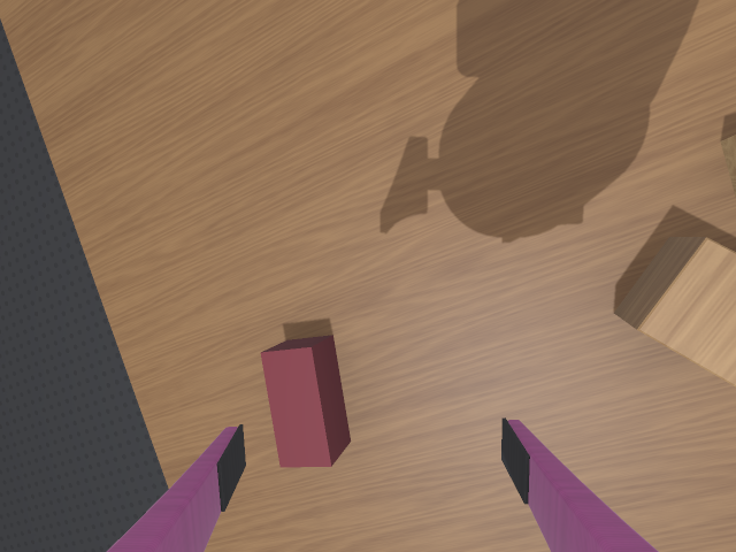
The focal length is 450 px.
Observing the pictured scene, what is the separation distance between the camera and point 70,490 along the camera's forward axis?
4.342 feet

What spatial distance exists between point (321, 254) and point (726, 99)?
9.08 inches

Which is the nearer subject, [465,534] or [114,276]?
[465,534]

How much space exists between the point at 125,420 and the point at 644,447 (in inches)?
52.04

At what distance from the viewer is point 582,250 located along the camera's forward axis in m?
0.246

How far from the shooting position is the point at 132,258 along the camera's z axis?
338 mm

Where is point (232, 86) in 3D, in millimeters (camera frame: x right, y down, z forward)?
(-91, -127, 302)

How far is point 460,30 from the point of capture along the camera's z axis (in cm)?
25.6

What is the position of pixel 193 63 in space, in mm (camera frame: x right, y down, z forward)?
(-120, -146, 309)

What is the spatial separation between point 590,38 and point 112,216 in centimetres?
33.8

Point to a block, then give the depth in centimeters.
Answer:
(689,303), 19.2 centimeters

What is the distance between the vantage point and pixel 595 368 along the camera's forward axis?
249mm

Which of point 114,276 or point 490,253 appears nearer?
point 490,253

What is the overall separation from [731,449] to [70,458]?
157.4cm

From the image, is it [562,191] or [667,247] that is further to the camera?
[562,191]

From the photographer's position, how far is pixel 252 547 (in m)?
0.327

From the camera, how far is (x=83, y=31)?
33.5cm

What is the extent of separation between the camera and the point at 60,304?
1276 millimetres
